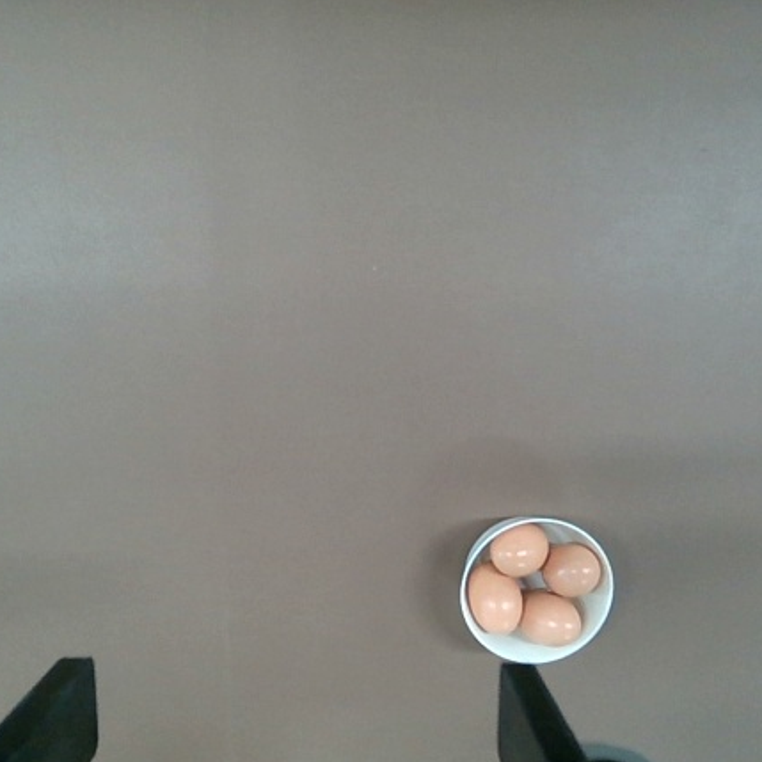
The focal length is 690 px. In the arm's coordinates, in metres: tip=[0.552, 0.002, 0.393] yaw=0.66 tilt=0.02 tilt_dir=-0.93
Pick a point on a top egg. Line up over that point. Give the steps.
Top egg: at (519, 549)
Where the gripper would land: (330, 435)
Offset right in the picture ≈ 0.142 m
Offset up in the picture ≈ -0.083 m
Picture right, in the arm's axes = (cos(yaw), sin(yaw)) = (cos(0.66), sin(0.66)) = (0.790, 0.613)
Picture up, in the arm's axes = (-sin(yaw), cos(yaw)) = (-0.613, 0.790)
Move = offset right × picture right + offset up × picture up = 0.142 × (0.790, 0.613) + (-0.083) × (-0.613, 0.790) = (0.163, 0.021) m
Goal = tip + move = (0.552, 0.002) + (0.163, 0.021) = (0.715, 0.023) m
Length of the move = √(0.163² + 0.021²) = 0.164 m
Lined up before the move (within 0.02 m)? 0.164 ≥ 0.02, so no
